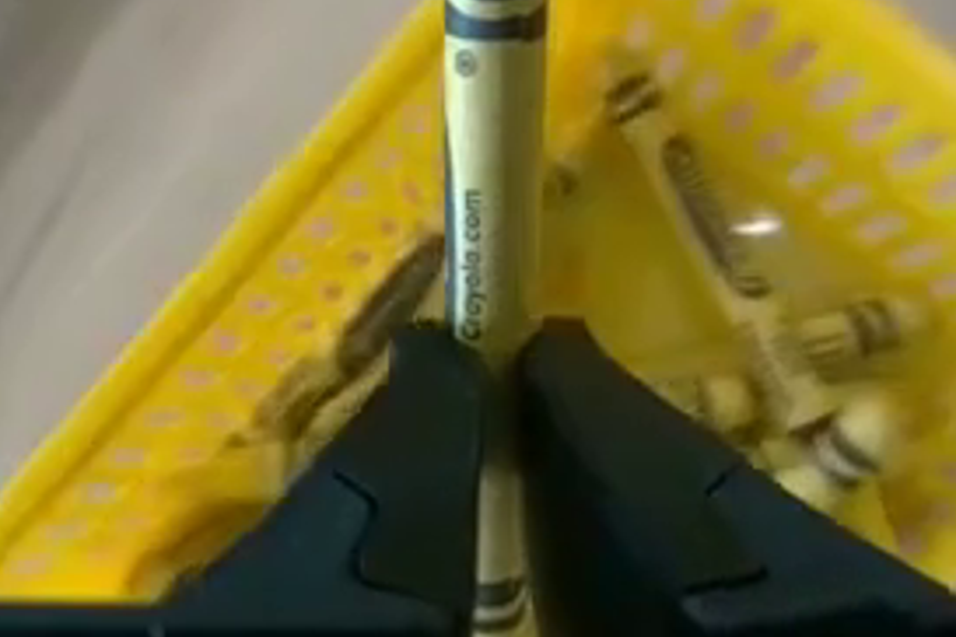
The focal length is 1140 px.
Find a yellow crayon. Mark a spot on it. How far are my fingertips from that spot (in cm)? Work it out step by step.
Where the fingertips would meet: pixel (501, 382), depth ~ 11.0 cm
Yellow crayon: pixel (796, 400), depth ~ 17.6 cm
Forward = object depth - fingertip depth = 17.6 - 11.0 = 6.6 cm
Right of the fingertips ~ 5.2 cm
Down from the fingertips ~ 1.5 cm
Straight-line distance = sqrt(forward**2 + right**2 + down**2) = sqrt(6.6**2 + 5.2**2 + 1.5**2) = 8.5 cm
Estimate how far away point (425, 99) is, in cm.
16.2
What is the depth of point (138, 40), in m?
0.214
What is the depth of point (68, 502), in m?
0.156
